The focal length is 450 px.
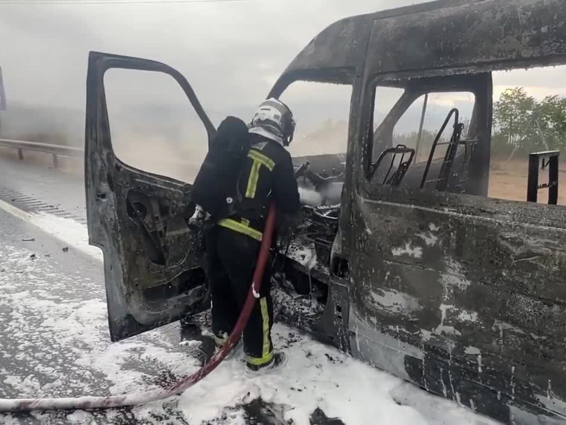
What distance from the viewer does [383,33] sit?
2.35 m

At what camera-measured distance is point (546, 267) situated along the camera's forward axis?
1.86 metres

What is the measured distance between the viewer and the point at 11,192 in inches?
401

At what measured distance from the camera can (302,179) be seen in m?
3.70

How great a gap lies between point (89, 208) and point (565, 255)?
252cm

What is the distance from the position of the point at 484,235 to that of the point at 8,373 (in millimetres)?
3163

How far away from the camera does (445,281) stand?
218 centimetres

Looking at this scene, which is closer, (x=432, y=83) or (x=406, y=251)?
(x=406, y=251)

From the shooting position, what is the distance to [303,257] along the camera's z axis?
314cm

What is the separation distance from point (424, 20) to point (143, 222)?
2123 mm

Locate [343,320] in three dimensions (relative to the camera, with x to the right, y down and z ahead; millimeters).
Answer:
(364, 647, 2715)

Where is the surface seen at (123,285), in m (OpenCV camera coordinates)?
(-1.03, 0.47, 2.95)

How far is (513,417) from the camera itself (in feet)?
7.02

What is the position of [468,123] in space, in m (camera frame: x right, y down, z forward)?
(1.23, -0.59, 2.97)

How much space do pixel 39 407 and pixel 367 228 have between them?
2169mm

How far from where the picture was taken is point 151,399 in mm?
2725

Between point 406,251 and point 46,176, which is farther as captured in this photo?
point 46,176

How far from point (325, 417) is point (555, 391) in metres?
1.19

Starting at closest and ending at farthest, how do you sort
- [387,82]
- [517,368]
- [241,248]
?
[517,368], [387,82], [241,248]

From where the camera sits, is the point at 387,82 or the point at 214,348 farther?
the point at 214,348

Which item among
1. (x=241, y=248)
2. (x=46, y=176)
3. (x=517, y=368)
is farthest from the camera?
(x=46, y=176)

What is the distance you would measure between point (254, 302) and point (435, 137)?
1.53 meters

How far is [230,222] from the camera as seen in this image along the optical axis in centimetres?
290
